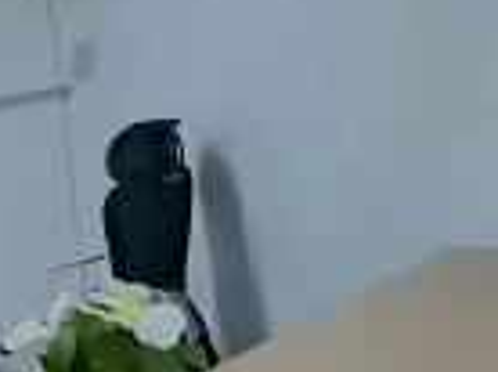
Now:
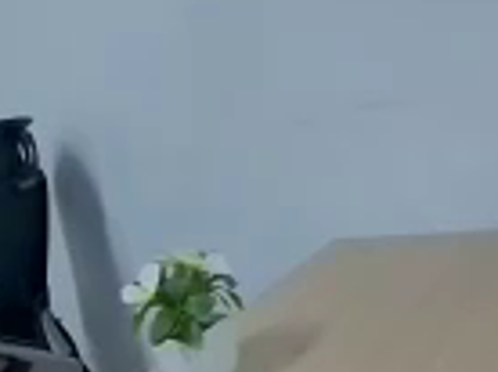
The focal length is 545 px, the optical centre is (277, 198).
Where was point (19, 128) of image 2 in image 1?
[168, 128]
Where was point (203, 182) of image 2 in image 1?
[330, 186]
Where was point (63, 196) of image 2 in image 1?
[205, 193]
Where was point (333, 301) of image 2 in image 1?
[426, 304]
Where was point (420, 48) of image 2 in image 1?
out of view
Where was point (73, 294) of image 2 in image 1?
[210, 284]
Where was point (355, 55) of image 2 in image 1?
[471, 72]
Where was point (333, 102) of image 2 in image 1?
[450, 117]
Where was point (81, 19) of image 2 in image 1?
[226, 32]
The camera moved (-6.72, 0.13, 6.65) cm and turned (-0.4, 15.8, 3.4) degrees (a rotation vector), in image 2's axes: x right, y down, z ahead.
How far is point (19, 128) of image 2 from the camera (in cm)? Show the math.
Match in image 1: (168, 128)
Lens distortion: too large to triangulate
Depth by eye ≈ 130.1 cm
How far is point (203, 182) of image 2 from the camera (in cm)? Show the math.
Match in image 1: (330, 186)
Lens distortion: small
Without the rotation = (330, 186) rotated by (0.4, -15.8, -3.4) degrees = (178, 183)
Parallax in x = 178 - 203 = -25 px
Pixels from centre = 178 - 277 = -99 px
Depth = (focal length * move right - pixels from centre * move ahead) / parallax = (545 * (-6.72) - (-99) * 6.65) / (-25) = (-3662.4 - (-658.35)) / (-25) = -3004.05 / (-25) = 120.2 cm
